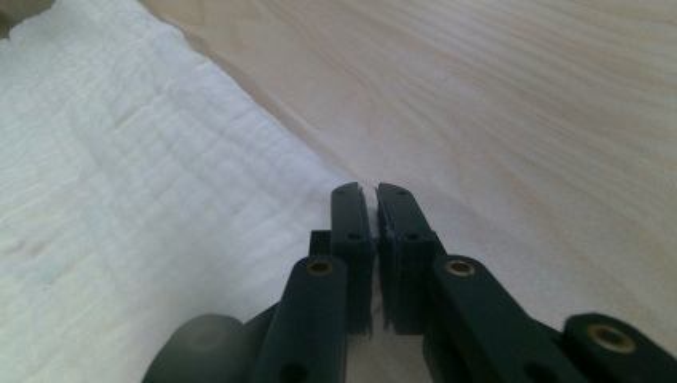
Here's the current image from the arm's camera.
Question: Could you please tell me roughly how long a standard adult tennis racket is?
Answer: A standard adult tennis racket is about 69 centimetres (27 inches) long.

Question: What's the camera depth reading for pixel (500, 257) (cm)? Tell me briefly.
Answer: 10.3 centimeters.

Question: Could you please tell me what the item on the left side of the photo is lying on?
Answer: A light wooden surface

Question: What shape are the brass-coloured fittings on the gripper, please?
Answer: Round, like small rings

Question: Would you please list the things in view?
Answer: A white cloth, a light wood-grain surface and a black gripper with two fingers are in view.

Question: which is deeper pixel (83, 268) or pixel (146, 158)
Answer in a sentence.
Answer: Pixel (146, 158) is more distant.

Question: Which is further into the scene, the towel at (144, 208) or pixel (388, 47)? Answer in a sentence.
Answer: Pixel (388, 47) is further away.

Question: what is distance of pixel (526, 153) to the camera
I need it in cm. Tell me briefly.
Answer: Maybe 11.6 centimeters.

